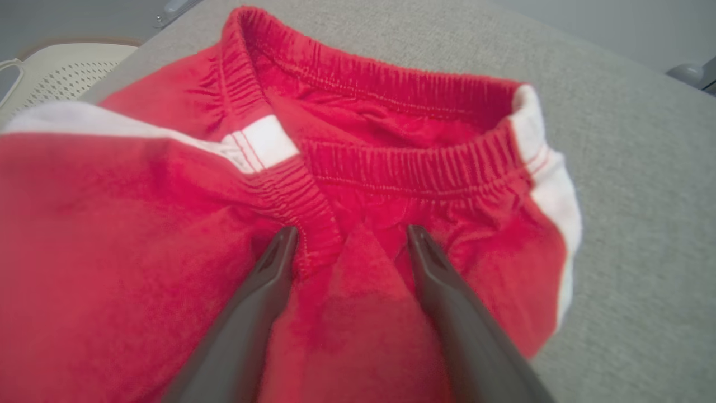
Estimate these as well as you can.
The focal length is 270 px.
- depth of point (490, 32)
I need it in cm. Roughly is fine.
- I'd estimate 15 cm.
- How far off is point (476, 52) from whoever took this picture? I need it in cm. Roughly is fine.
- Roughly 14 cm from the viewpoint.
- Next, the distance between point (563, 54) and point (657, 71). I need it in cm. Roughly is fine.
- Around 6 cm, point to point.
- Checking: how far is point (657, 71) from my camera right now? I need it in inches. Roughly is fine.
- Maybe 6 in.
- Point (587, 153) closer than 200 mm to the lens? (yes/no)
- Yes
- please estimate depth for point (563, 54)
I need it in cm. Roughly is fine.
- 15 cm, roughly.
